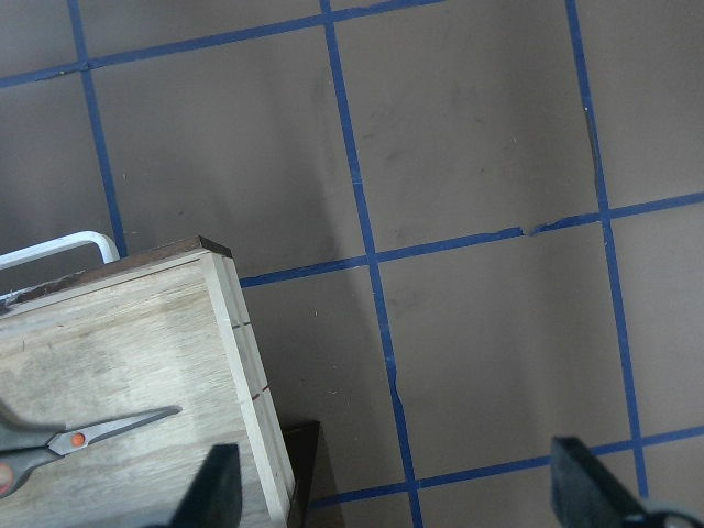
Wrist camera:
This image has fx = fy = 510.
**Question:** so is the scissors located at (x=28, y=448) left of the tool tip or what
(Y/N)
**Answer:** Y

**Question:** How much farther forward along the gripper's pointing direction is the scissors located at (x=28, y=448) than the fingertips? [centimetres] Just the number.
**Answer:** 22.4

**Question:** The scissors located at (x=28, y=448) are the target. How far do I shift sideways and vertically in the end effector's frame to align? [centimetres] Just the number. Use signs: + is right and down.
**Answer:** [-26.9, 10.8]

